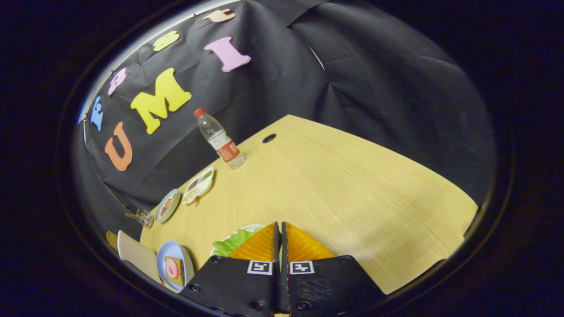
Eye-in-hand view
### Answer this for the image: the white round plate @ (252,227) closer to the camera than the point at (342,88)?
yep

### Along the camera's viewing axis, how much farther is the point at (343,117) than the white divided tray @ (198,185)?
Around 37.0 cm deeper.

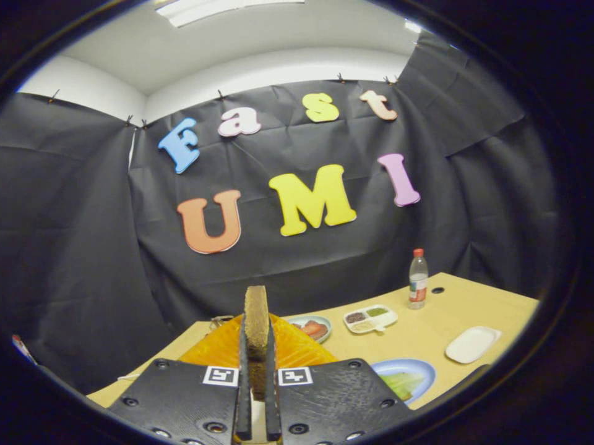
### Answer this for the image: the point at (211,279) closer to the camera than the red cap @ (419,253)?
nope

